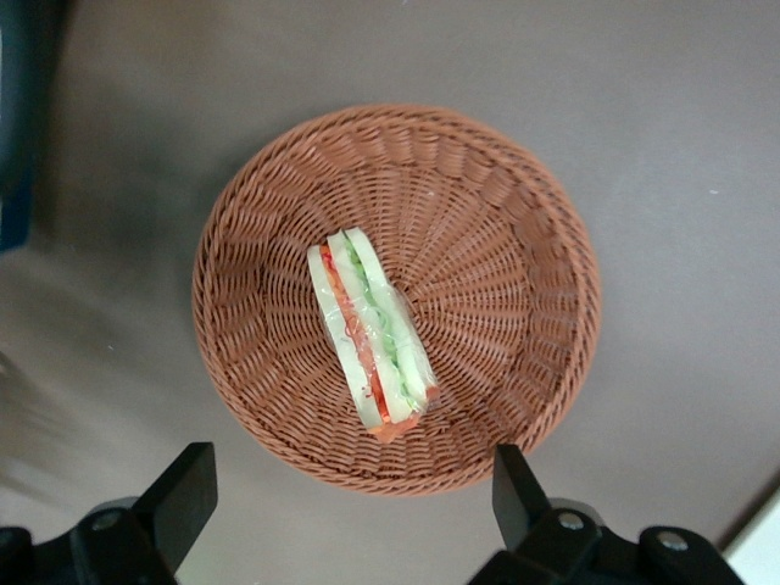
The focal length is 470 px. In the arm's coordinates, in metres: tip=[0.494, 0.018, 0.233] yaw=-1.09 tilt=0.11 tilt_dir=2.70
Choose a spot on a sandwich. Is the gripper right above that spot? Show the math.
Sandwich: pixel (371, 333)
Spot straight below the gripper: (393, 327)
Gap right in the picture ≈ -0.014 m
Gap up in the picture ≈ -0.003 m
Picture right, in the arm's axes = (cos(yaw), sin(yaw)) = (cos(-1.09), sin(-1.09)) = (0.462, -0.887)
Picture up, in the arm's axes = (-sin(yaw), cos(yaw)) = (0.887, 0.462)
Move = gap right × picture right + gap up × picture up = -0.014 × (0.462, -0.887) + (-0.003) × (0.887, 0.462) = (-0.009, 0.011) m
New position = tip + move = (0.494, 0.018) + (-0.009, 0.011) = (0.485, 0.029) m
Length of the move = √((-0.009)² + 0.011²) = 0.014 m
Lined up (within 0.02 m)? 0.014 < 0.02, so yes
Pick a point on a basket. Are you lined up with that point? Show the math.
Basket: pixel (512, 219)
Spot straight below the gripper: (393, 327)
Gap right in the picture ≈ 0.085 m
Gap up in the picture ≈ 0.063 m
Picture right, in the arm's axes = (cos(yaw), sin(yaw)) = (cos(-1.09), sin(-1.09)) = (0.462, -0.887)
Picture up, in the arm's axes = (-sin(yaw), cos(yaw)) = (0.887, 0.462)
Move = gap right × picture right + gap up × picture up = 0.085 × (0.462, -0.887) + 0.063 × (0.887, 0.462) = (0.095, -0.046) m
New position = tip + move = (0.494, 0.018) + (0.095, -0.046) = (0.589, -0.028) m
Length of the move = √(0.095² + (-0.046)²) = 0.106 m
Lined up (within 0.02 m)? 0.106 ≥ 0.02, so no
